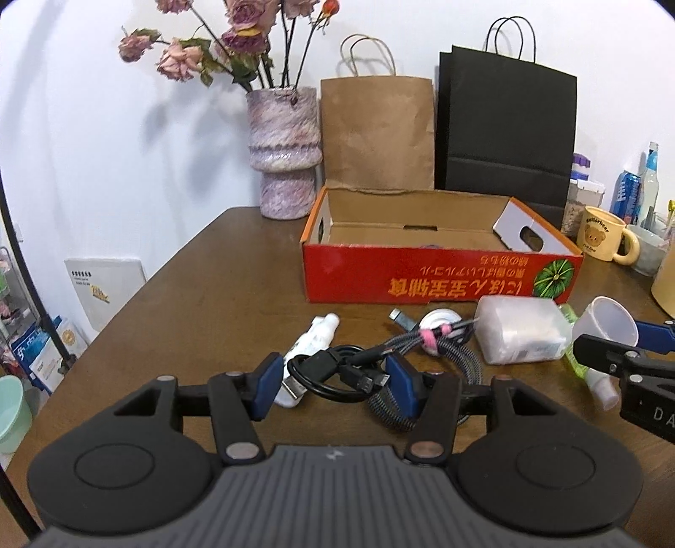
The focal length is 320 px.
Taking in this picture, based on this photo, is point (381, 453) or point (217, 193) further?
point (217, 193)

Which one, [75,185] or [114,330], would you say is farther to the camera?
[75,185]

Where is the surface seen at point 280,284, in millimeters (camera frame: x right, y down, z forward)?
(-67, 4, 378)

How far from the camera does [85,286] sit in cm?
87.7

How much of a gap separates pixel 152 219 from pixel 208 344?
2.028 ft

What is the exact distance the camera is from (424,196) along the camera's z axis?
0.496 meters

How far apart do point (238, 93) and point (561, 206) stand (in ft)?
2.256

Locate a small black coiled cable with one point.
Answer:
(338, 373)

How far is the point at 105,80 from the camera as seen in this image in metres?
0.524

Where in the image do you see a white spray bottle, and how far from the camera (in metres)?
(314,335), 0.258 metres

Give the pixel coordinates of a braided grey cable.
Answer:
[466, 359]

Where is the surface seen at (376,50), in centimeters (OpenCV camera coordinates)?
(7.8, -44.5, 48.5)

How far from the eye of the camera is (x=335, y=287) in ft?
1.083

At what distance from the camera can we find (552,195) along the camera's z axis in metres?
0.472

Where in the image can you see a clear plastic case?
[521, 333]

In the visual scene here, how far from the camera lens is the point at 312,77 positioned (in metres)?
0.527

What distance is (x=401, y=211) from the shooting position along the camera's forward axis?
0.512 metres

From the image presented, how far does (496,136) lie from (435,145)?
0.123 meters

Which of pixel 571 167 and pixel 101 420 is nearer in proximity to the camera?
pixel 101 420

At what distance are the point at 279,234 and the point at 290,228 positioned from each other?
3.0 centimetres

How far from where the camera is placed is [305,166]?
0.516 m

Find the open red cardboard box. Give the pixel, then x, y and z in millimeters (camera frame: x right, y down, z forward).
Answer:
[439, 278], at (107, -3, 315)
